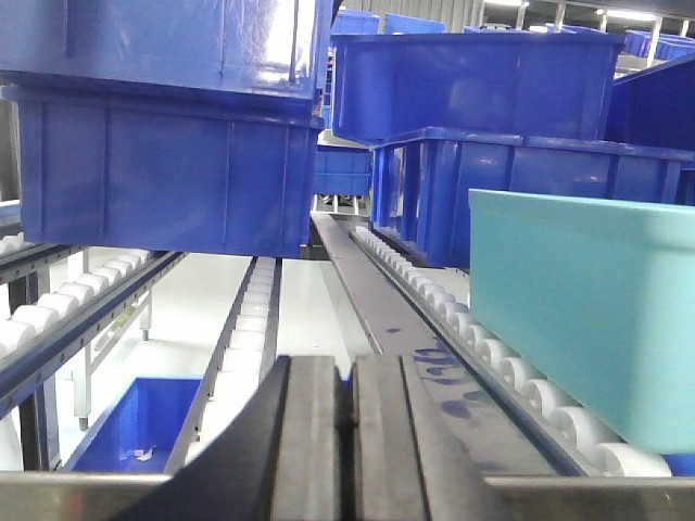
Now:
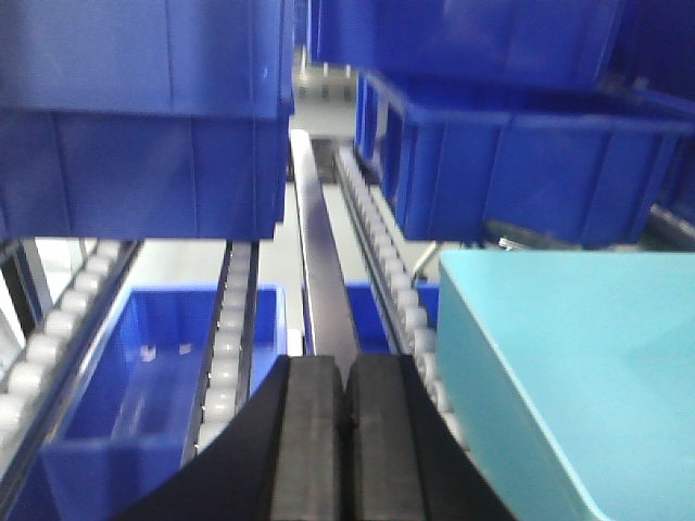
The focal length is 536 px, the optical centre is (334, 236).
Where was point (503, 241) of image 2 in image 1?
hidden
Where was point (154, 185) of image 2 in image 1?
[189, 187]
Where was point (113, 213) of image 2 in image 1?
[146, 215]
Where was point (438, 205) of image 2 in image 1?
[458, 224]
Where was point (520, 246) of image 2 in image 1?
hidden
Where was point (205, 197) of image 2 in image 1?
[236, 201]
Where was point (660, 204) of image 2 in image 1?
hidden
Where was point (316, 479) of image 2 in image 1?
on the gripper
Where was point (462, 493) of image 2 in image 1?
on the gripper
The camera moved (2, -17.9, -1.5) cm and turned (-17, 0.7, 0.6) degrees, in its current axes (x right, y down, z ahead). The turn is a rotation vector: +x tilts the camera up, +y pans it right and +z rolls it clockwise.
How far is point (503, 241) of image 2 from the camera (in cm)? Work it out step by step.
Same point in image 1: hidden, so can't triangulate
Depth by eye ≈ 66.2 cm
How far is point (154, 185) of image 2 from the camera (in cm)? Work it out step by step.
Same point in image 1: (189, 187)
Lens distortion: small
Corrected for the turn = (189, 187) rotated by (17, -0.7, -0.6) degrees = (169, 18)
Disparity in y = 18 − 185 = -167 px
Pixels from centre = 18 − 236 = -218 px
Depth = (focal length × move down − pixels from centre × move ahead) / disparity = (536 × (-17.9) − (-218) × (-1.5)) / (-167) = (-9594.4 − 327) / (-167) = -9921.4 / (-167) = 59.4 cm
